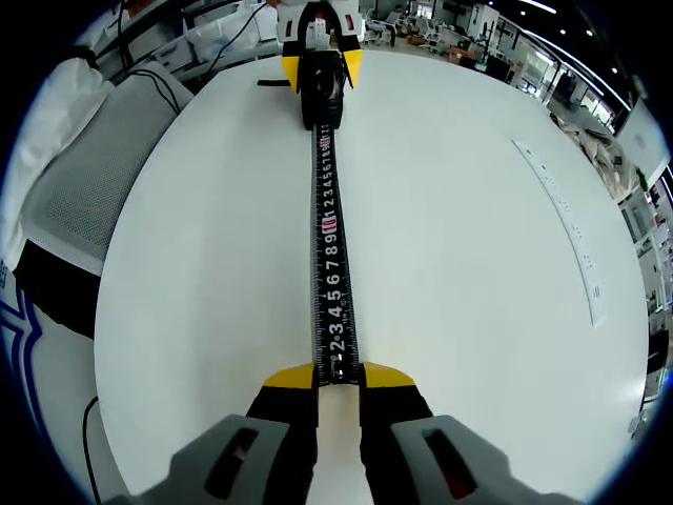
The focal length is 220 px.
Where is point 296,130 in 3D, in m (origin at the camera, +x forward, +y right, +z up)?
(0.215, -0.049, 0.144)

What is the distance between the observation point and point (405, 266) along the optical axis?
0.496ft

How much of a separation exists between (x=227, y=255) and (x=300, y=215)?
0.064 meters

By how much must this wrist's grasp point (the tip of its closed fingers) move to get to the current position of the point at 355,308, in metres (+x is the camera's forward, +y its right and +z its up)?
(0.014, 0.006, 0.031)

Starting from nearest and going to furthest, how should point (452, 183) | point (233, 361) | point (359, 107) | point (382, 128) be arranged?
point (233, 361), point (452, 183), point (382, 128), point (359, 107)

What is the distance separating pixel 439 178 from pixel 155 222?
0.289m

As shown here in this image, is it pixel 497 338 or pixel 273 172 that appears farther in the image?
pixel 273 172

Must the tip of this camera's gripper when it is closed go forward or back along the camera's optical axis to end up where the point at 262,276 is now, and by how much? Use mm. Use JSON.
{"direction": "forward", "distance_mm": 23}

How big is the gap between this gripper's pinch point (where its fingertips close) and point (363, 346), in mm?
14

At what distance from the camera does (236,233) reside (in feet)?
0.533

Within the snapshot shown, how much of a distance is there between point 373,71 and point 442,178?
0.312m

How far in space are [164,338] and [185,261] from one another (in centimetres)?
6.7

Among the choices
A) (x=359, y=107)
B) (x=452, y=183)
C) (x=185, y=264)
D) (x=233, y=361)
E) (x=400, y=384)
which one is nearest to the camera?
(x=400, y=384)

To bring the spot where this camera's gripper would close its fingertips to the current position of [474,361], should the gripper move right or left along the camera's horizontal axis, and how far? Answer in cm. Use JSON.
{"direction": "right", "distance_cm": 9.0}

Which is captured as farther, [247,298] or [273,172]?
[273,172]

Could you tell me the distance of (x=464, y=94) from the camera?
29.2 centimetres

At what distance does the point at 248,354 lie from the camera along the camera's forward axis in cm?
12.7

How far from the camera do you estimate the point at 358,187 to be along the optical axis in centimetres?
17.9

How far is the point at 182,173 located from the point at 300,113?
16.1cm

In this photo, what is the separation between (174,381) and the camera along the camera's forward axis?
0.114 meters

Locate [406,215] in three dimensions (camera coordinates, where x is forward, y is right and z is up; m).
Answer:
(0.168, 0.052, 0.036)

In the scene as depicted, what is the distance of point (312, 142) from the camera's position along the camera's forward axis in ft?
0.662

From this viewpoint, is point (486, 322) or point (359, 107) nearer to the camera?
point (486, 322)

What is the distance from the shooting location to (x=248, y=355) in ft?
0.417

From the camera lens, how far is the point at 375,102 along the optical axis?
24.5cm

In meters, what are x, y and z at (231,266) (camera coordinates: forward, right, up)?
(0.151, -0.080, -0.005)

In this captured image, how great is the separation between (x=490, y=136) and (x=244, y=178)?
32.6cm
